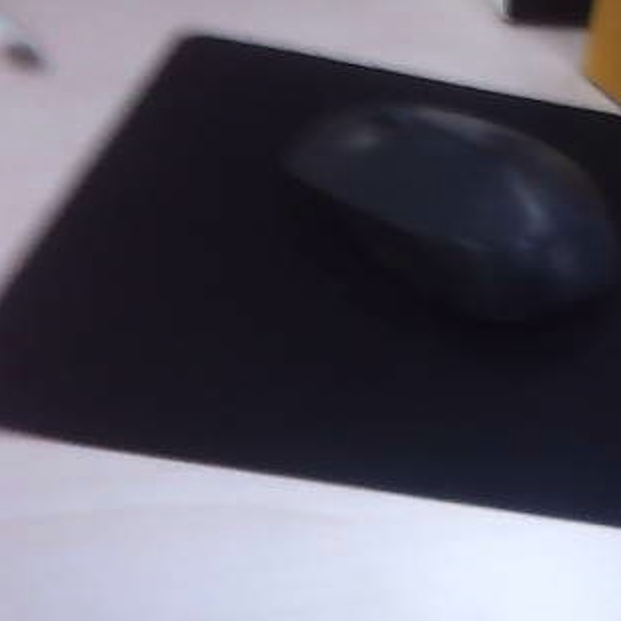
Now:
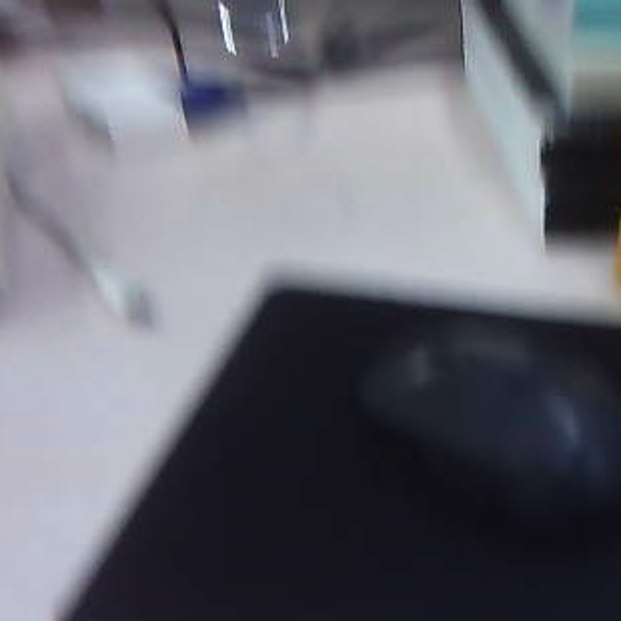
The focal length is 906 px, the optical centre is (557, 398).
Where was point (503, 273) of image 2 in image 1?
[460, 46]
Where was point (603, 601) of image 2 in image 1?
[568, 407]
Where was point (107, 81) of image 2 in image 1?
out of view
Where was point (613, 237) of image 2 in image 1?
[586, 17]
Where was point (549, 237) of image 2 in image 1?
[513, 10]
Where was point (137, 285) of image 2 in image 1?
[20, 24]
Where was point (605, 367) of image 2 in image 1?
[574, 159]
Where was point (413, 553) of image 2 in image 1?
[353, 345]
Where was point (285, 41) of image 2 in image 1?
out of view
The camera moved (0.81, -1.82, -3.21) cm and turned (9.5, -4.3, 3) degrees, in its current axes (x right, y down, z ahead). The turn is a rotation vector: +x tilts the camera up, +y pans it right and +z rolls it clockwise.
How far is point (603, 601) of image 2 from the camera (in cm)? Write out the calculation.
In image 1: (568, 407)
Lens distortion: small
Corrected for the turn = (568, 407) rotated by (-9.5, 4.3, -3) degrees = (641, 557)
Shift in y = 557 − 601 = -44 px
Pixels from centre = 557 − 398 = 159 px
Depth = (focal length × move down − pixels from centre × move ahead) ÷ shift = (906 × (-1.82) − 159 × (-3.21)) ÷ (-44) = (-1648.92 − (-510.39)) ÷ (-44) = -1138.53 ÷ (-44) = 25.9 cm
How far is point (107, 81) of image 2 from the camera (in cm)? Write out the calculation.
In image 1: out of view, so can't triangulate
Estimated depth ≈ 48.3 cm
